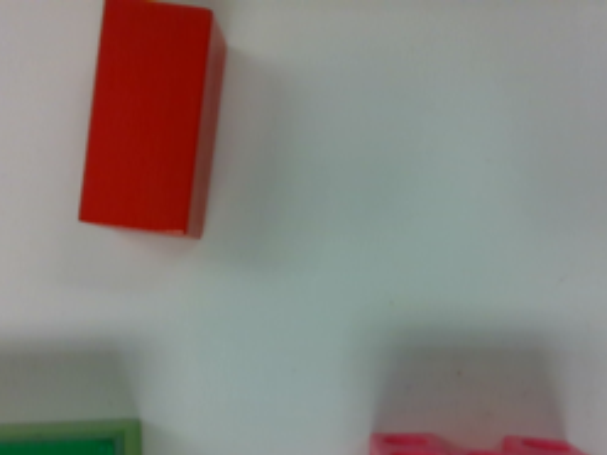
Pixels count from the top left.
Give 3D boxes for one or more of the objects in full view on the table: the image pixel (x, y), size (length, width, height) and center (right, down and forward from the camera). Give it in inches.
pink cube block: [512, 443]; [0.8, 0.1, 0.7]; [2.7, 2.5, 8.4] in

